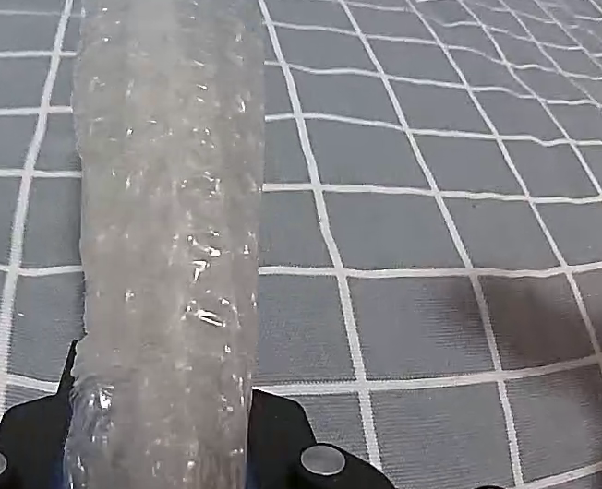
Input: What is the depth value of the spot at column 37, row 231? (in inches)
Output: 6.3 inches.
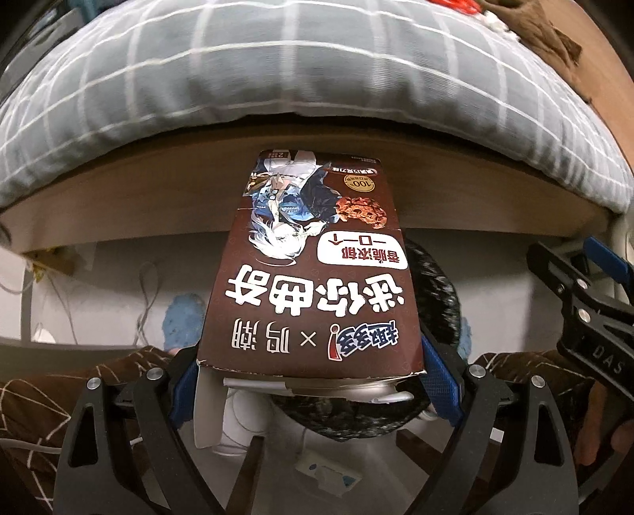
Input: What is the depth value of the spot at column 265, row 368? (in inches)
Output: 3.1 inches.
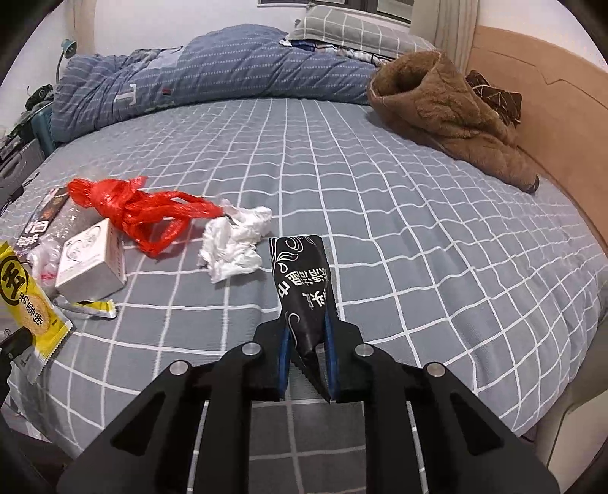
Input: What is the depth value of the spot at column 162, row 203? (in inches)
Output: 7.4 inches.
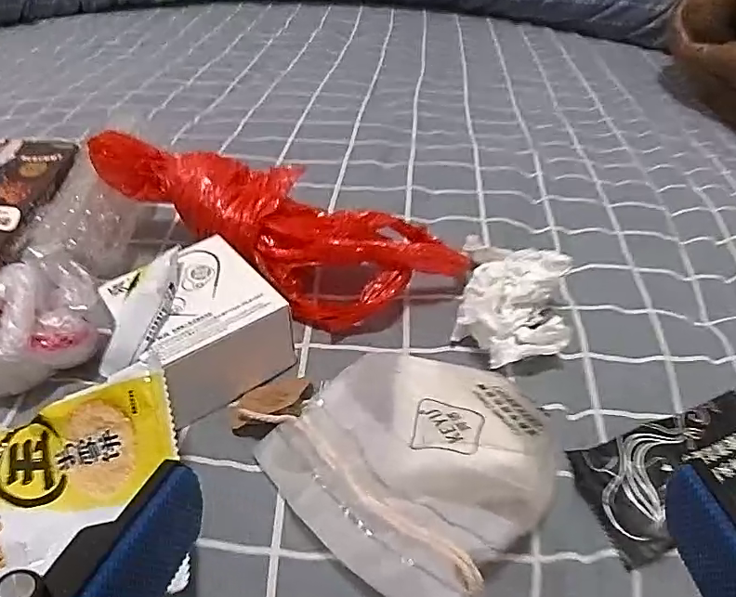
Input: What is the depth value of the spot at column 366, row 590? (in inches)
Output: 7.2 inches.
